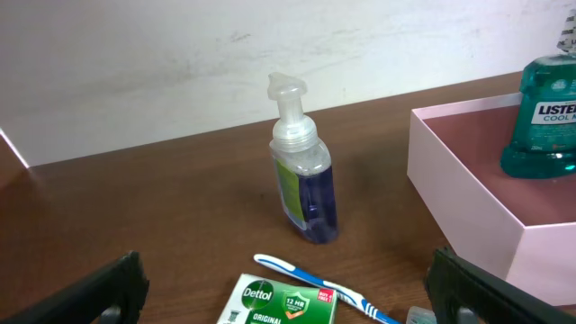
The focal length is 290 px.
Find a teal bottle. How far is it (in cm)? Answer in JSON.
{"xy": [538, 156], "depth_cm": 32.2}
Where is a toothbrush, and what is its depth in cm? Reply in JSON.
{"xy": [268, 261], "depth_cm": 29.6}
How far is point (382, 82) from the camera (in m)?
0.607
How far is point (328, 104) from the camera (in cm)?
62.4
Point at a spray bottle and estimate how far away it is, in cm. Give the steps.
Position in the image: (301, 154)
Edges: (274, 163), (328, 152)
Size in the image = sqrt((328 - 274)^2 + (163 - 152)^2) = 55 px
Real size: about 5.1 cm
Depth = focal length * real size / size in the image = 290 * 5.1 / 55 = 26.9 cm
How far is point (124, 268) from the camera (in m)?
0.084
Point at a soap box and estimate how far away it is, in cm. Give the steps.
Position in the image: (266, 301)
Edges: (229, 298), (337, 298)
Size in the image = 337 - 229 = 108 px
Real size: about 8.8 cm
Depth = focal length * real size / size in the image = 290 * 8.8 / 108 = 23.6 cm
